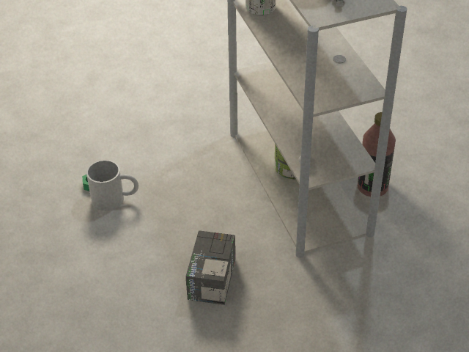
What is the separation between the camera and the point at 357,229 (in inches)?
72.10

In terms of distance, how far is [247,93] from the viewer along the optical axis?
6.135 ft

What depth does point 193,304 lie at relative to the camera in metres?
1.706

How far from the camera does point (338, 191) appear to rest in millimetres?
1912

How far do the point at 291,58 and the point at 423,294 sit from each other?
1.724ft

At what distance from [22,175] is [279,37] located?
67.6 centimetres

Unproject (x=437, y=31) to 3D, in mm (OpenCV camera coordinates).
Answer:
(541, -385, 2346)

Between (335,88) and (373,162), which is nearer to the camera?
(335,88)

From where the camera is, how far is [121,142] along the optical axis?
2.045 metres

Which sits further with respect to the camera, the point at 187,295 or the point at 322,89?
the point at 187,295

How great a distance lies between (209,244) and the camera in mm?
1720

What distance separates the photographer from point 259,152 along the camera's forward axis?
2.004m

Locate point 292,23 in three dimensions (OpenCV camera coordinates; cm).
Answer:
(11.3, -30.1, 173.7)

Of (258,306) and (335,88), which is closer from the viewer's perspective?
(335,88)

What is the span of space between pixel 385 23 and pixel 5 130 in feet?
3.401

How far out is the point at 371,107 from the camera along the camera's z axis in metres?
2.124

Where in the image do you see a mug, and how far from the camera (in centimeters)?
[108, 185], 183.8 centimeters

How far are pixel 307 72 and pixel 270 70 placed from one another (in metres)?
0.470
